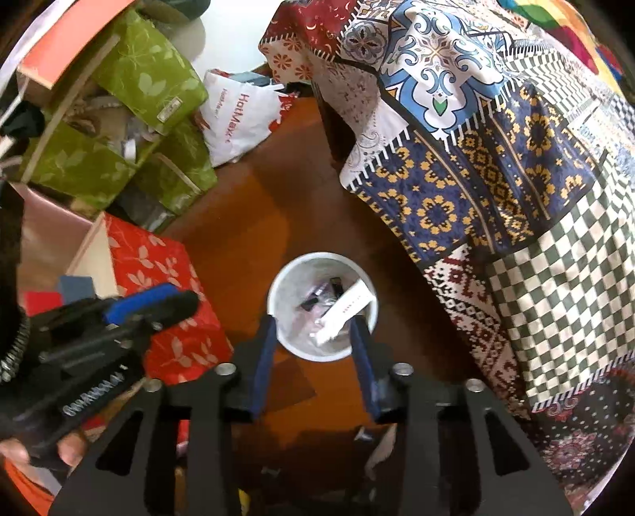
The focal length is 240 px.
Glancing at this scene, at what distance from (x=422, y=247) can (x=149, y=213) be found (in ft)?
2.658

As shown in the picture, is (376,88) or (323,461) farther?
(323,461)

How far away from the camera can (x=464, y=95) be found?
14.1 cm

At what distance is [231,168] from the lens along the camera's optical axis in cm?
74.0

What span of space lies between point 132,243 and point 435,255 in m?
0.593

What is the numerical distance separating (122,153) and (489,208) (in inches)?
25.12

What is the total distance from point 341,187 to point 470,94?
1.679 feet

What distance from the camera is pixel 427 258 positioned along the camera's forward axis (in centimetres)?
25.0

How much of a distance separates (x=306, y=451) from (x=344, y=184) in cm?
66.7

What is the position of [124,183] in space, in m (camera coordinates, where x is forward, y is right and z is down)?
(0.434, -0.438, -0.185)

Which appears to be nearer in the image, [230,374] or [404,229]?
[230,374]

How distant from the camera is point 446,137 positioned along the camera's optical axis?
0.578ft

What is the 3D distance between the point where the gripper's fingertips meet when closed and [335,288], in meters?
0.439

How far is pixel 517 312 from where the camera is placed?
166 millimetres

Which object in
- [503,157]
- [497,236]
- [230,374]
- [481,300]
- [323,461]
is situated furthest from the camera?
[323,461]

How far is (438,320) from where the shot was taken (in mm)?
517

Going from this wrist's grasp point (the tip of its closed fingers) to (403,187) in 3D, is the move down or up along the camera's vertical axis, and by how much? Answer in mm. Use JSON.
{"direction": "up", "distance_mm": 111}

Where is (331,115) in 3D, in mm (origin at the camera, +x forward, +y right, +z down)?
(464, 47, -320)

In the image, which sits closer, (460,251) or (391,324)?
(460,251)

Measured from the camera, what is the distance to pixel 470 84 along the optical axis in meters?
0.129

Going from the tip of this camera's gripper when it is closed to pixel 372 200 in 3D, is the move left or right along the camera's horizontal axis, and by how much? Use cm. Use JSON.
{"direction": "right", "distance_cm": 6.6}

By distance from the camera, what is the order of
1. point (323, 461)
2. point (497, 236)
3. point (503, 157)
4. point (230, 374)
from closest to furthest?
point (230, 374) < point (503, 157) < point (497, 236) < point (323, 461)

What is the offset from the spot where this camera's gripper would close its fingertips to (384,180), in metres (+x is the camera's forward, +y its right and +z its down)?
(0.101, 0.075, -0.119)

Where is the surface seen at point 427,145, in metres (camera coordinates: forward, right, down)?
(0.189, 0.108, -0.107)

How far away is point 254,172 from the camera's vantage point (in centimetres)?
71.7

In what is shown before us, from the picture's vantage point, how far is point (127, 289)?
1.244 feet

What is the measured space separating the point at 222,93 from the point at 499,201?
71.4 cm
